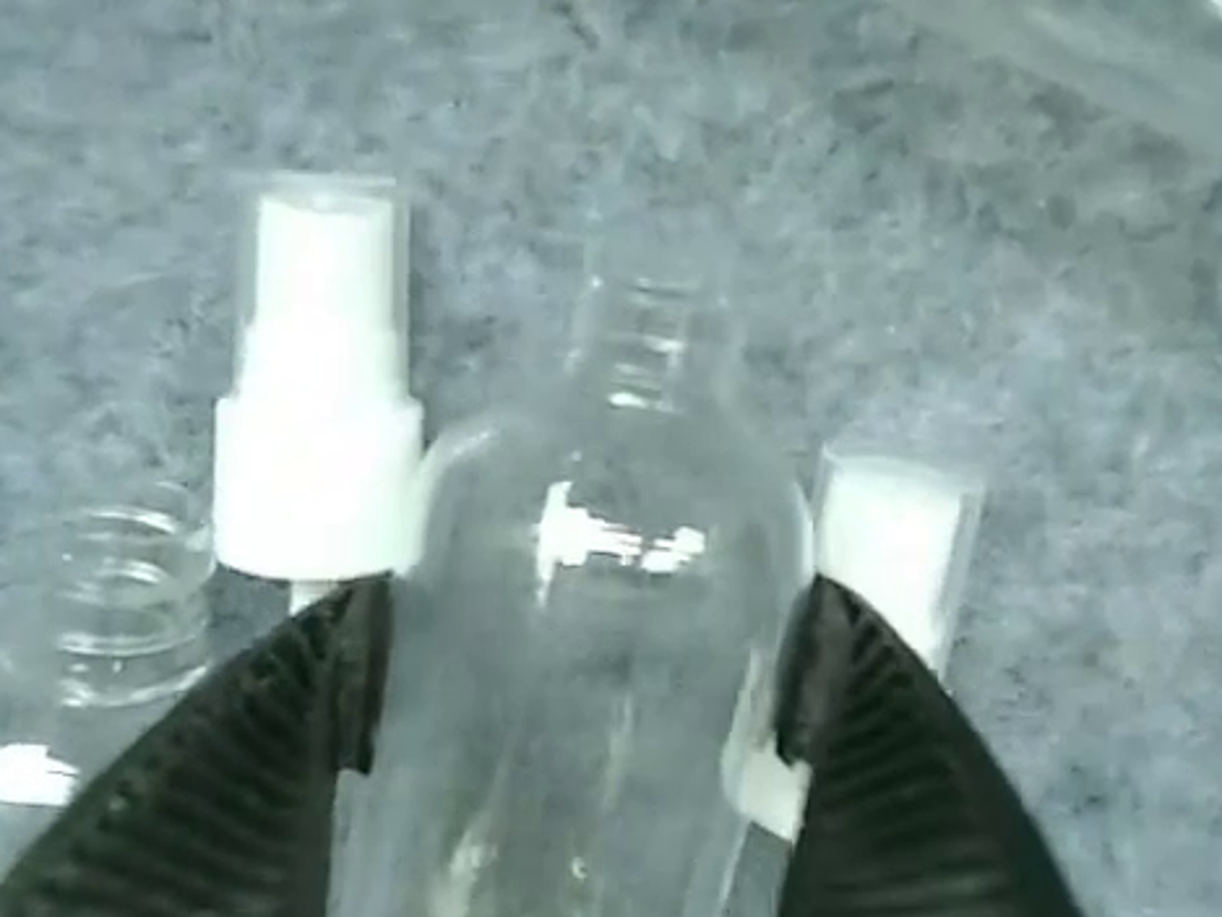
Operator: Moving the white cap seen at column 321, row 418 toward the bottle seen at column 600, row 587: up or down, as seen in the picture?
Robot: down
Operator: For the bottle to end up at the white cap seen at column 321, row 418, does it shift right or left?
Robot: left
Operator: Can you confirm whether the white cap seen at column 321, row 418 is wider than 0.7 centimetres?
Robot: yes
